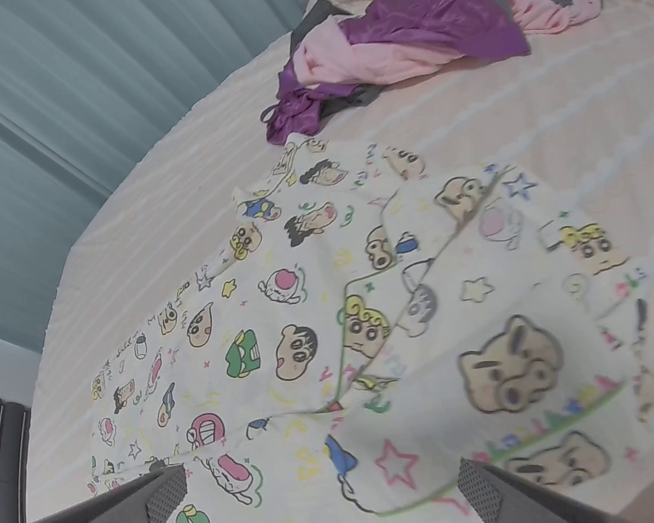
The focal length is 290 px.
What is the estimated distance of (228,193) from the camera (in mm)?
449

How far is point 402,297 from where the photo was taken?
0.694 ft

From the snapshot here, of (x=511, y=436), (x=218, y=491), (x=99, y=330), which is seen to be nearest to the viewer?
(x=511, y=436)

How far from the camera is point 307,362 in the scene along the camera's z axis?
8.55 inches

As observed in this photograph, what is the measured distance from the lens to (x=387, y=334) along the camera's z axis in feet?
0.657

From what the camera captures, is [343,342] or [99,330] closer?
[343,342]

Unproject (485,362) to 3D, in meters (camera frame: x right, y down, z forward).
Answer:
(0.081, 0.047, 0.129)

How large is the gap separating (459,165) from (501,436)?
231 millimetres

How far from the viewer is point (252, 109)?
24.64 inches

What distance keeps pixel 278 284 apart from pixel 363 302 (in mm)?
100

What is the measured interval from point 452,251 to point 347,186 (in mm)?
134

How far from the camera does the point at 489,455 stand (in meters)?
0.112

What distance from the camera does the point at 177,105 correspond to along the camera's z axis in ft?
4.213

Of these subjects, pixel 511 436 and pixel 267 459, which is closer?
pixel 511 436

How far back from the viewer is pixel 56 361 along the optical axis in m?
0.578

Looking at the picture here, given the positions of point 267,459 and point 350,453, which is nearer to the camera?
point 350,453

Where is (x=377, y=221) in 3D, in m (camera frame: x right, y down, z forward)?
(0.045, -0.036, 0.261)

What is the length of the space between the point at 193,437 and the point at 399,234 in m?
0.260

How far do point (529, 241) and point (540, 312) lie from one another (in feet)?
0.270

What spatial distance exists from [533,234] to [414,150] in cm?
15.5

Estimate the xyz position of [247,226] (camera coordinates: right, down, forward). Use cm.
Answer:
(-8.9, -4.1, 32.6)

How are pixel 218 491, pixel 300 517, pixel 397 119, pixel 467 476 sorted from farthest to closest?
pixel 397 119, pixel 218 491, pixel 300 517, pixel 467 476

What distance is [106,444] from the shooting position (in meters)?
0.290
